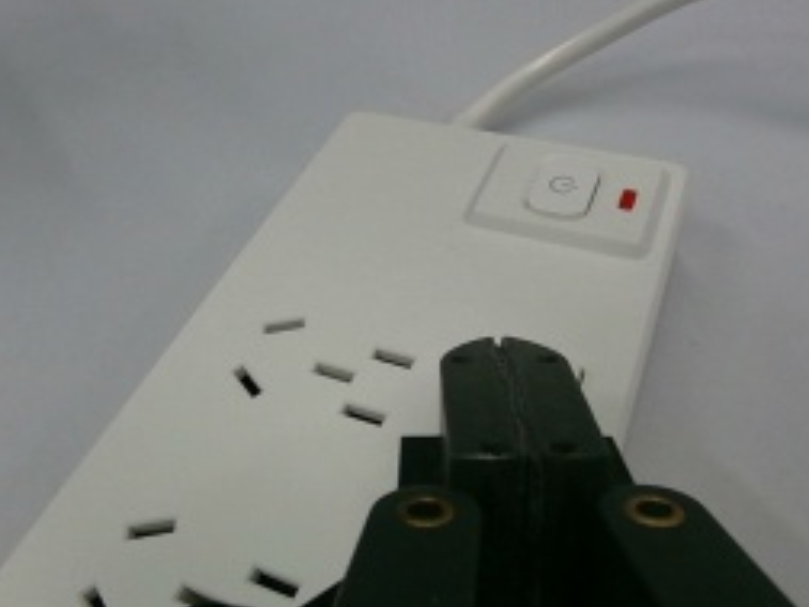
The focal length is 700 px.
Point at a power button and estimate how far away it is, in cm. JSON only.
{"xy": [566, 184], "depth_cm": 14.8}
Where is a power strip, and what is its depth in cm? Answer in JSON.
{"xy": [447, 236], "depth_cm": 14.5}
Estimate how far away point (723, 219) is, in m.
0.17
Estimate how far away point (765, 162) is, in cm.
18.7
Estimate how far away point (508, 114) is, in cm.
21.0
